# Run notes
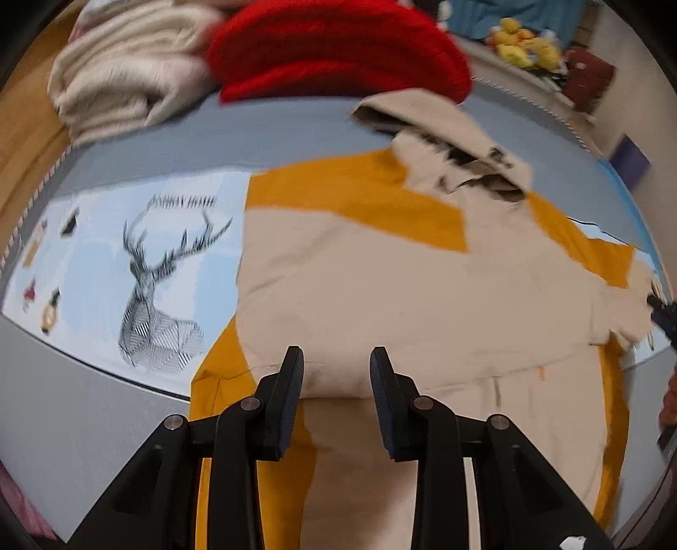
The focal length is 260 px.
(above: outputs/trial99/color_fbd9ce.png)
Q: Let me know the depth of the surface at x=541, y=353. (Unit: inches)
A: 9.1 in
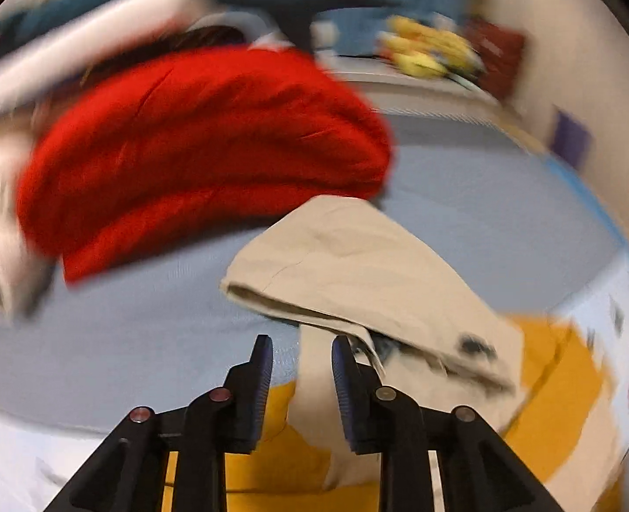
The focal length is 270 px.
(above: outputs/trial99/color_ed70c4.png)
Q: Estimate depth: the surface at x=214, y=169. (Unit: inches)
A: 11.9 in
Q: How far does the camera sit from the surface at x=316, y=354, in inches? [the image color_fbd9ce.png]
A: 8.3 in
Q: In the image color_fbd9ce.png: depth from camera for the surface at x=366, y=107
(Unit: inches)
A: 15.5 in
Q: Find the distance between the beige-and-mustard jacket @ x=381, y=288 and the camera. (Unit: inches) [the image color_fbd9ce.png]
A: 9.8 in
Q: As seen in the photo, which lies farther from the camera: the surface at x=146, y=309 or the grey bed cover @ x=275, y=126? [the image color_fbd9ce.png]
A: the grey bed cover @ x=275, y=126
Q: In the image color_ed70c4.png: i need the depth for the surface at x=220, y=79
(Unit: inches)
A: 8.4 in
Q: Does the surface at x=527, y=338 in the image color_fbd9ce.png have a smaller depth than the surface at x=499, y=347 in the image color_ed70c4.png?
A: no
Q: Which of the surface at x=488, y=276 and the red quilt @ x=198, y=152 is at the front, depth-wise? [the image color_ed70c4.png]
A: the red quilt @ x=198, y=152
